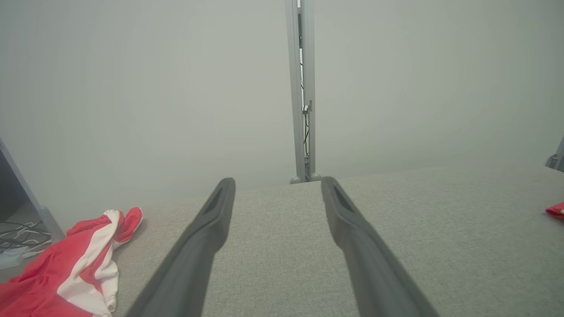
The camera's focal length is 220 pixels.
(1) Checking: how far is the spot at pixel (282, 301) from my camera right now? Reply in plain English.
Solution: The spot at pixel (282, 301) sits 23.5 centimetres from the camera.
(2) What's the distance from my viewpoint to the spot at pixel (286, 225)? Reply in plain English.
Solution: The distance from the camera to the spot at pixel (286, 225) is 34.8 centimetres.
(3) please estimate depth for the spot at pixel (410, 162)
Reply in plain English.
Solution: Looking through the camera, the spot at pixel (410, 162) is about 79.6 centimetres away.
